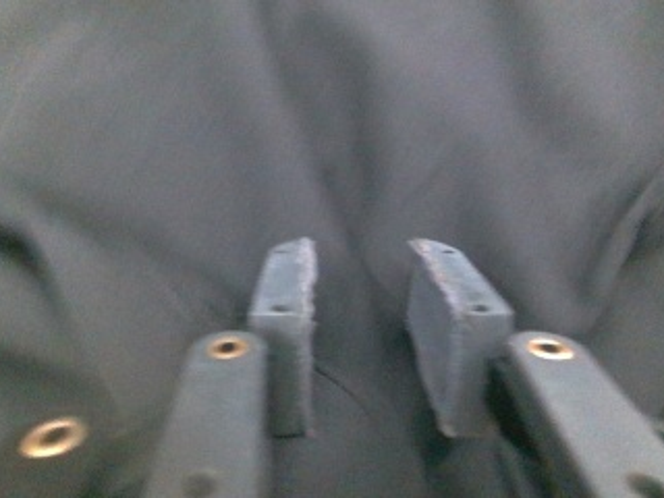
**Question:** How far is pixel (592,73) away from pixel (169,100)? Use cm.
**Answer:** I'd say 15.5 centimetres.

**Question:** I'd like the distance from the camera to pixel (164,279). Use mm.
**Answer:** Looks like 138 millimetres.

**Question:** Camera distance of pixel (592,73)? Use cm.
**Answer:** The depth is 16.6 centimetres.

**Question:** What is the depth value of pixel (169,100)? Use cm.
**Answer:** Its depth is about 16.4 centimetres.

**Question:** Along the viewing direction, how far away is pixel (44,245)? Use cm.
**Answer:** It's roughly 13.5 centimetres from the lens.

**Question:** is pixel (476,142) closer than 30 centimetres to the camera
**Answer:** yes

